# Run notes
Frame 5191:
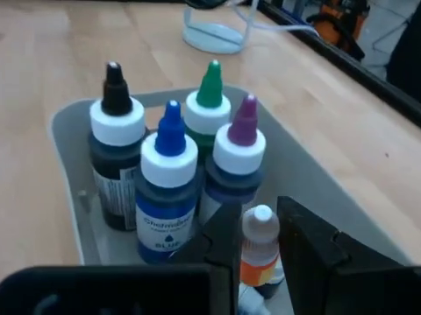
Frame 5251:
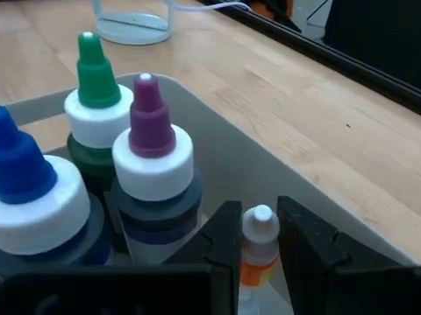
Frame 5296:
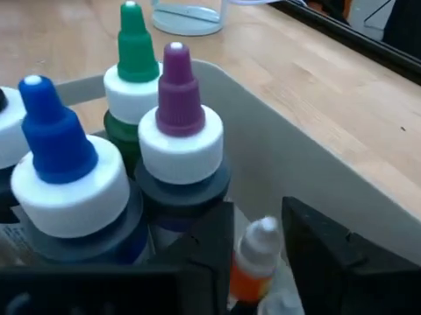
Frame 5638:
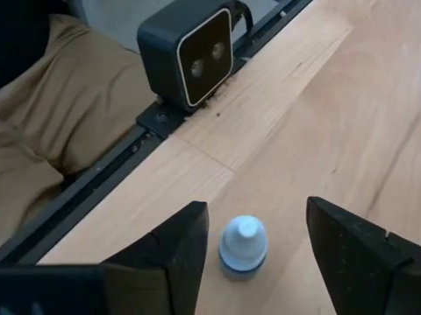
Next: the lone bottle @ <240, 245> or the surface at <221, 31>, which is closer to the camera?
The lone bottle @ <240, 245>.

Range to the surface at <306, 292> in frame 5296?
80 mm.

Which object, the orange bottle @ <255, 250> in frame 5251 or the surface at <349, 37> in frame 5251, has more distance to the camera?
The surface at <349, 37> in frame 5251.

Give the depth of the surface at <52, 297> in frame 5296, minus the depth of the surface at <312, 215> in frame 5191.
-48 mm.

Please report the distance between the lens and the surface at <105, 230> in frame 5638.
138 mm.

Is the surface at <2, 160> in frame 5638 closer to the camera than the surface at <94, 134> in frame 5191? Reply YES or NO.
NO.

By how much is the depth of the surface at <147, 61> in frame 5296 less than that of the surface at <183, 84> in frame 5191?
265 mm.

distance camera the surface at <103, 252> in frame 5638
132 mm.

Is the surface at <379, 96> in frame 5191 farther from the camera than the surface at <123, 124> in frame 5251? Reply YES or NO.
YES.

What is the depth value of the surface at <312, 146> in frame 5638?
159 mm.

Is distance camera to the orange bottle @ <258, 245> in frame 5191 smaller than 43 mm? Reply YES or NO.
NO.

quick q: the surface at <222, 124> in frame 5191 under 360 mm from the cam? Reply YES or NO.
YES.

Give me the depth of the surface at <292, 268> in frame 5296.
92 mm.

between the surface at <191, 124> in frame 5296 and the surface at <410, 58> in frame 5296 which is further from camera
The surface at <410, 58> in frame 5296.

